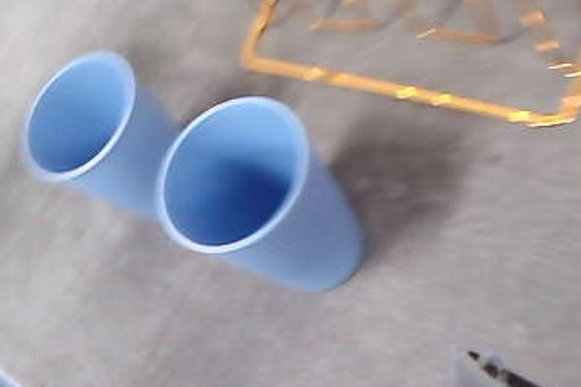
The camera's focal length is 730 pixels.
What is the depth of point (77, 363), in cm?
49.8
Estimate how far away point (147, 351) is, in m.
0.472
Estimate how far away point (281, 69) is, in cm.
50.2
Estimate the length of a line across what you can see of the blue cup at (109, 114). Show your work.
Physical span ≈ 7.8 cm
Endpoints: (83, 189), (128, 63)
Apparent span = sqrt((128 - 83)^2 + (189 - 63)^2) = 134 px
